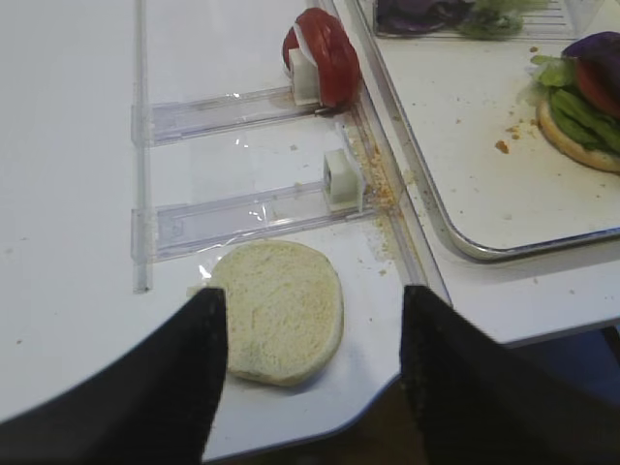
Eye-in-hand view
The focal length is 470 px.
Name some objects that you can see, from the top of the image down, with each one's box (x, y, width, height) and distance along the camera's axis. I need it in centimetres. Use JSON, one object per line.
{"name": "red tomato slice", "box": [283, 8, 78, 101], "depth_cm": 34.2}
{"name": "sandwich", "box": [532, 32, 88, 140], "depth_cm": 32.7}
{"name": "white block", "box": [289, 48, 32, 58], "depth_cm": 35.1}
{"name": "red tomato slice", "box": [575, 59, 45, 60], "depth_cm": 32.0}
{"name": "round flatbread", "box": [538, 99, 82, 73], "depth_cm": 32.6}
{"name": "white block", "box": [324, 149, 36, 61], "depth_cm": 30.0}
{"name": "round flatbread", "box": [209, 240, 135, 146], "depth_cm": 27.3}

